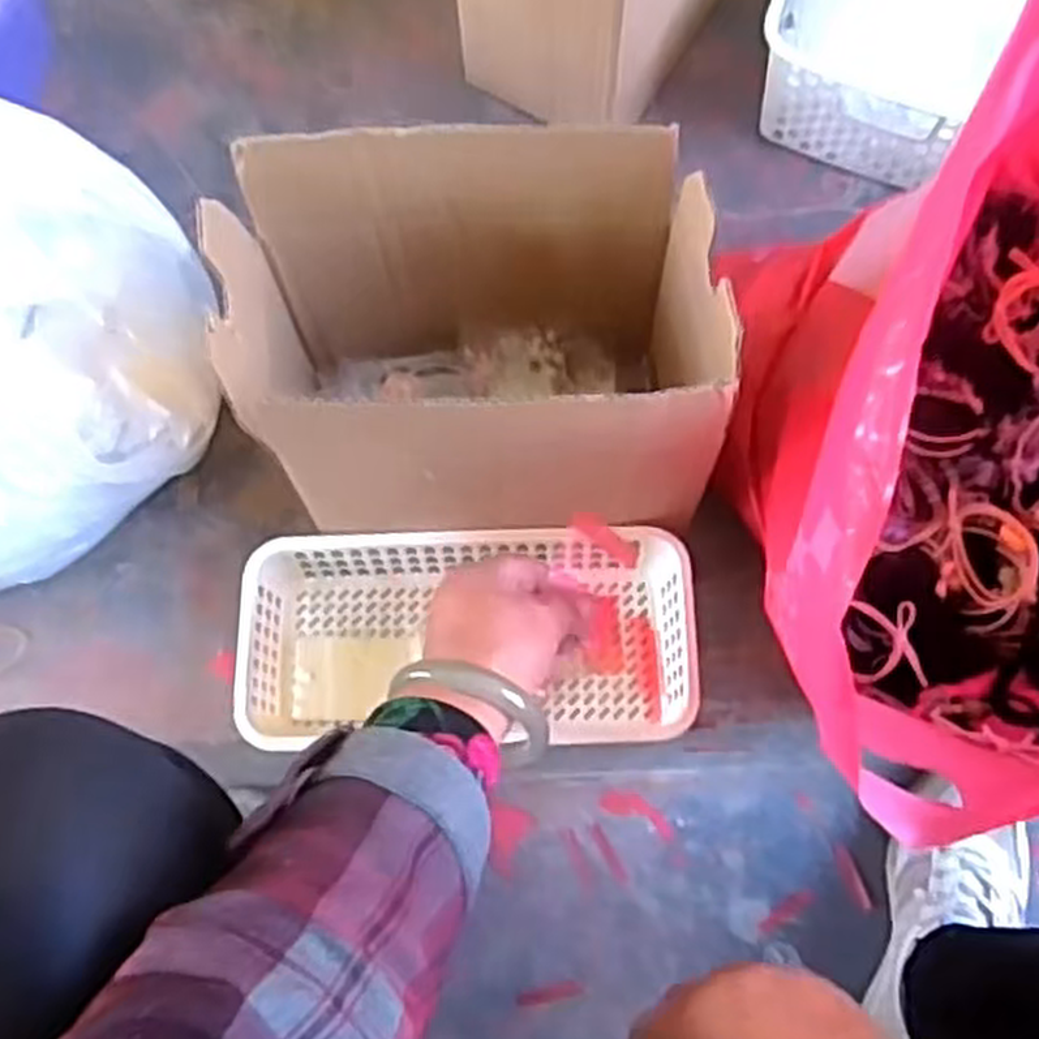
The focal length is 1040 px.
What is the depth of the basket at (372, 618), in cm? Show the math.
Opposite edges: (234, 644), (696, 635)
Physical size ~ 28.2 cm
Apparent size = sqrt((696 - 234)**2 + (644 - 635)**2) = 462 px
Distance = focal length * physical size / apparent size = 1040 * 28.2 / 462 = 63.5 cm
